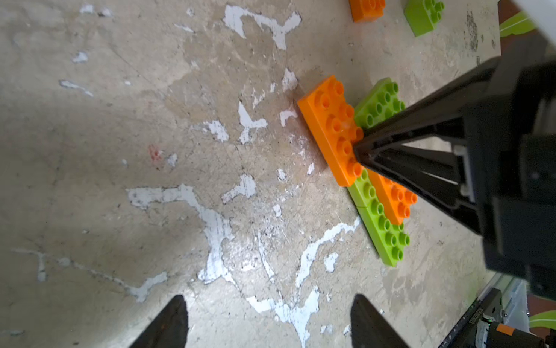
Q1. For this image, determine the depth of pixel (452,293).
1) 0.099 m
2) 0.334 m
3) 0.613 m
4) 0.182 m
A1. 2

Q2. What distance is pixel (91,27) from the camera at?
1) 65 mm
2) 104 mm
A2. 2

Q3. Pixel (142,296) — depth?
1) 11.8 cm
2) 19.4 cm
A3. 1

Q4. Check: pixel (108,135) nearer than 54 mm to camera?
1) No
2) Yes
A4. 1

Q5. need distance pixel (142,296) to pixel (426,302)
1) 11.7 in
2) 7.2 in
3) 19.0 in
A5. 1

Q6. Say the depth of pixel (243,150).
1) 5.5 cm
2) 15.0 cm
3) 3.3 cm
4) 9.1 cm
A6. 2

